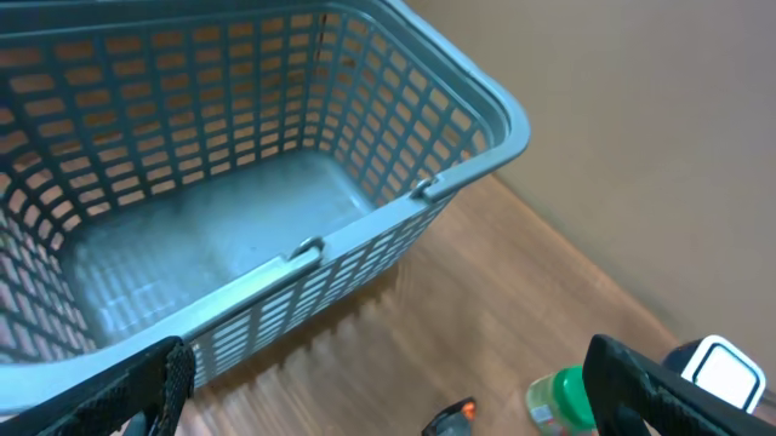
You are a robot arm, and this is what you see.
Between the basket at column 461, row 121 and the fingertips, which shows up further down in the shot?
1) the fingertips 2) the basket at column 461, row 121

1

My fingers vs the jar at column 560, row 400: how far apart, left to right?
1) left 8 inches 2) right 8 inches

2

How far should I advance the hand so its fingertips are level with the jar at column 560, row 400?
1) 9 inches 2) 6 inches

1

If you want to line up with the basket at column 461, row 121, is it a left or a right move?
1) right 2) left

1

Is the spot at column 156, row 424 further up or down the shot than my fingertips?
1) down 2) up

1

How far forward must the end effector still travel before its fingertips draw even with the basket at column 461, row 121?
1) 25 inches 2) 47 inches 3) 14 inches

3

